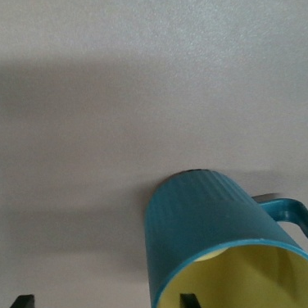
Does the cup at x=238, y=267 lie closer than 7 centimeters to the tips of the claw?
No.
